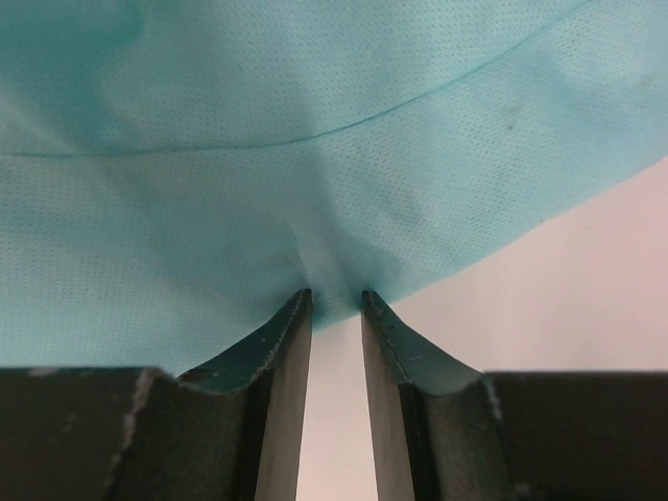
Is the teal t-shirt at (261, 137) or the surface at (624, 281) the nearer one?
The teal t-shirt at (261, 137).
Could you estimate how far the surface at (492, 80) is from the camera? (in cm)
14.0 cm.
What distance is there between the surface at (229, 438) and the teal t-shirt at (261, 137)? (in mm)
104 mm.
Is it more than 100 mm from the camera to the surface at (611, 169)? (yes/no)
Yes.
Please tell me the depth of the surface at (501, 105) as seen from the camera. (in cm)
14.4 cm.
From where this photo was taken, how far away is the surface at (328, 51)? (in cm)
12.6 cm.
